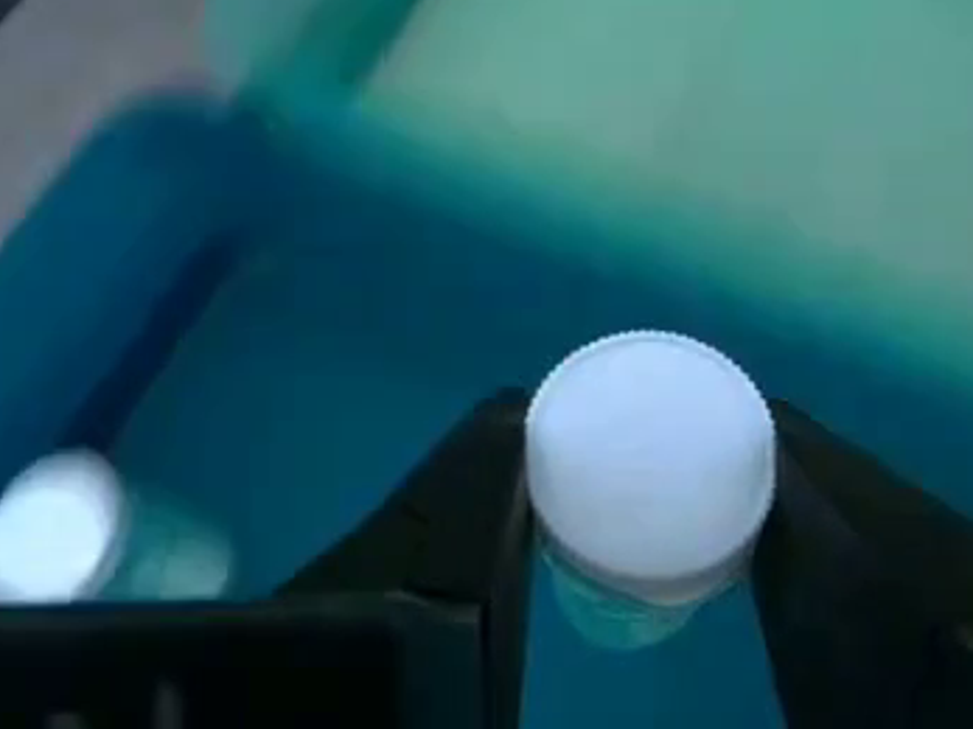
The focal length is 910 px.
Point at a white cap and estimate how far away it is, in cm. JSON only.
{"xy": [649, 416], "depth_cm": 9.8}
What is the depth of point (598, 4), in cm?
29.9
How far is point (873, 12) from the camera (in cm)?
28.9
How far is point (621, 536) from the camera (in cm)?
9.1
